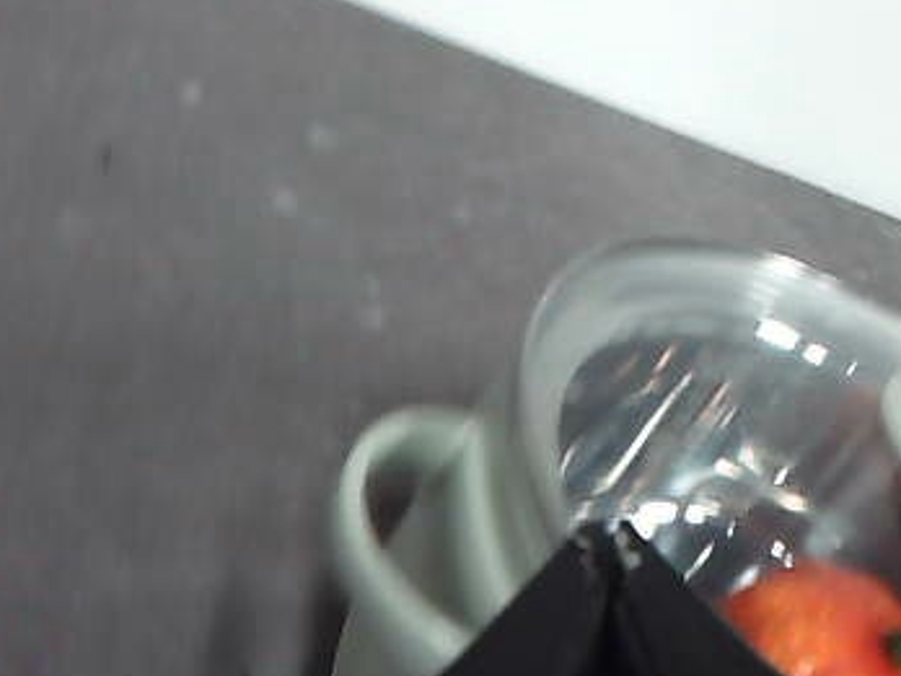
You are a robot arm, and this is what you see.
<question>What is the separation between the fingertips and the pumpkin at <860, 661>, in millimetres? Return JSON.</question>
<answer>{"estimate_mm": 191}</answer>
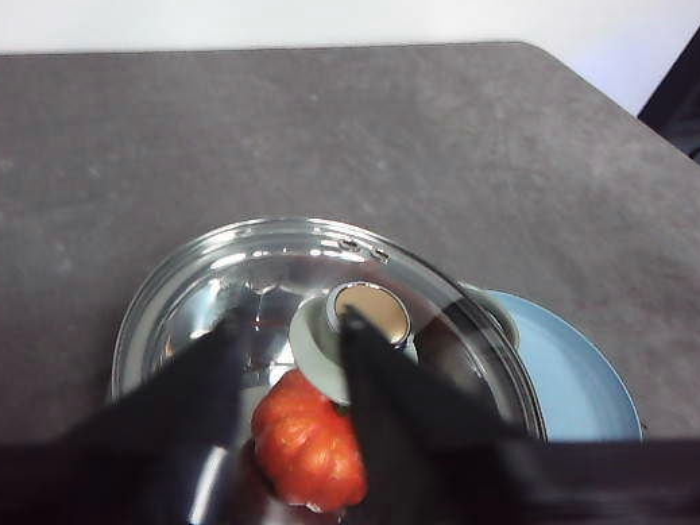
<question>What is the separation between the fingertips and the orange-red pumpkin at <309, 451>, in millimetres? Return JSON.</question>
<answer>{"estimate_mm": 228}</answer>
